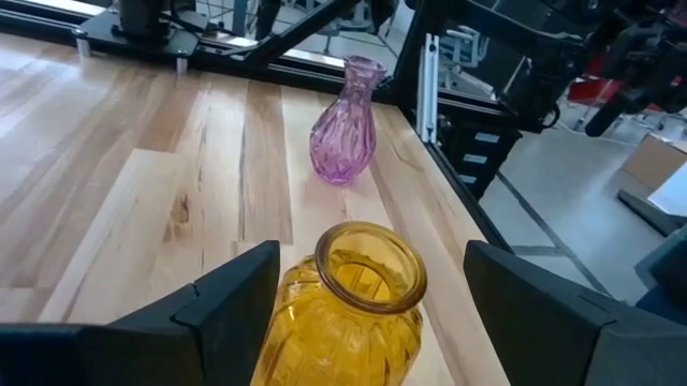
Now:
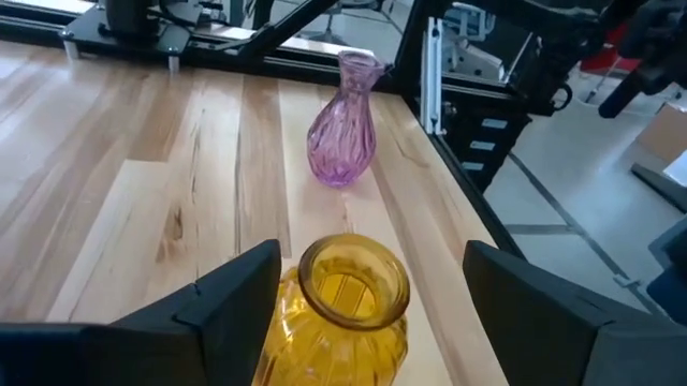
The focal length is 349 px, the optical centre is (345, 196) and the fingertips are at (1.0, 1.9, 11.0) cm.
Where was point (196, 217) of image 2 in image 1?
[202, 203]
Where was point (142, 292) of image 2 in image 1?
[149, 268]
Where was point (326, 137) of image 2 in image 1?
[329, 135]
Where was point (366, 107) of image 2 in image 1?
[368, 108]
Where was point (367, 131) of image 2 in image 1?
[368, 130]
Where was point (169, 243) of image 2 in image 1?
[175, 226]
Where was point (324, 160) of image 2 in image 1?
[326, 156]
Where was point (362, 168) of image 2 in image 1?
[362, 166]
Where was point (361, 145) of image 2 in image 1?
[362, 143]
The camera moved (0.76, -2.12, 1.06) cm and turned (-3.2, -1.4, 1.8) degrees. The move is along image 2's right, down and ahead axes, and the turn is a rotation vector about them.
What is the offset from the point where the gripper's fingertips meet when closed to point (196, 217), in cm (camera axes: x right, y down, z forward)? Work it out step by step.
In image 1: (202, 203)
Lens distortion: small
Without the rotation = (202, 203) rotated by (3.2, 1.4, -1.8) degrees = (212, 188)
Shift in y = 188 - 217 = -29 px
Pixels from centre = 188 - 196 = -8 px
Depth = (focal length × move down - pixels from centre × move ahead) / shift = (349 × (-2.12) - (-8) × 1.06) / (-29) = (-739.88 - (-8.48)) / (-29) = -731.4 / (-29) = 25.2 cm
Right of the camera = (x - centre x) × depth / focal length = (196 - 345) × 25.2 / 349 = -10.8 cm
Down from the camera = (y - centre y) × depth / focal length = (217 - 196) × 25.2 / 349 = 1.5 cm
Offset = (right, down, depth) - fingertips = (-10.8, 1.5, 25.2) - (1.0, 1.9, 11.0) = (-11.8, -0.4, 14.2) cm
Would closing now pinch that exact spot? no
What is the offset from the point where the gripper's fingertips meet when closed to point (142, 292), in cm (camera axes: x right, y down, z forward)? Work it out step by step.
In image 1: (149, 268)
Lens distortion: small
Without the rotation = (149, 268) rotated by (3.2, 1.4, -1.8) degrees = (164, 253)
Shift in y = 253 - 292 = -39 px
Pixels from centre = 253 - 196 = 57 px
Depth = (focal length × move down - pixels from centre × move ahead) / shift = (349 × (-2.12) - 57 × 1.06) / (-39) = (-739.88 - 60.42) / (-39) = -800.3 / (-39) = 20.5 cm
Right of the camera ≈ -12.1 cm
Down from the camera ≈ 5.7 cm
Offset = (right, down, depth) - fingertips = (-12.1, 5.7, 20.5) - (1.0, 1.9, 11.0) = (-13.1, 3.8, 9.5) cm
Would closing now pinch that exact spot? no
